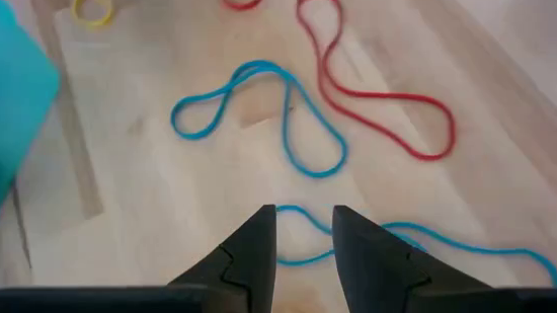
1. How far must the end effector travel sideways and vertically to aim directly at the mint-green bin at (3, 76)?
Left: 15.0 cm, up: 4.0 cm.
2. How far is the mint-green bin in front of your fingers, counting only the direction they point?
7.4 cm.
